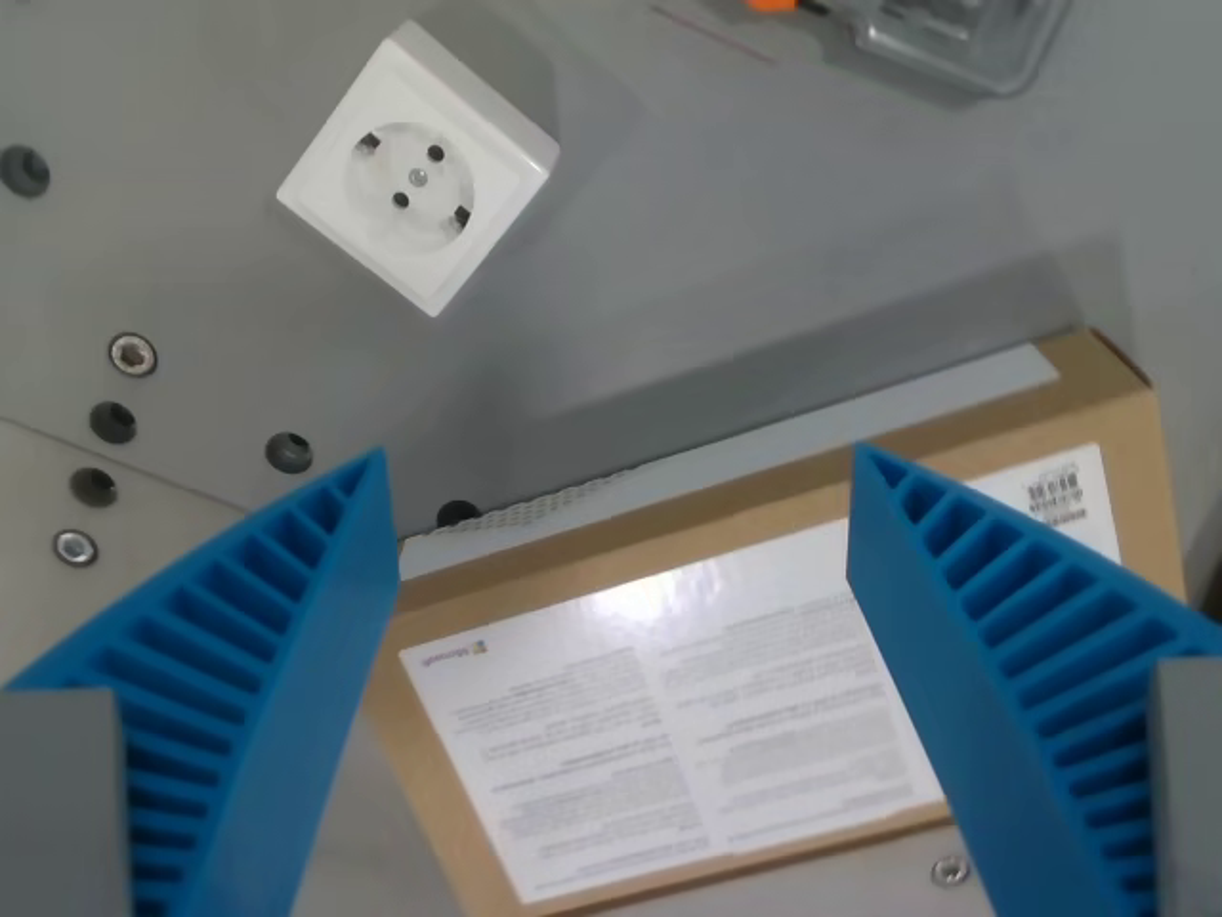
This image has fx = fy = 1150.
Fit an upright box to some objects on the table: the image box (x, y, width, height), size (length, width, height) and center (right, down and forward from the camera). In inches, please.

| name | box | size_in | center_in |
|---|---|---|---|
| white power socket | [277, 23, 282, 292] | [2.5, 2.4, 2.0] | [-2.3, -3.7, 14.8] |

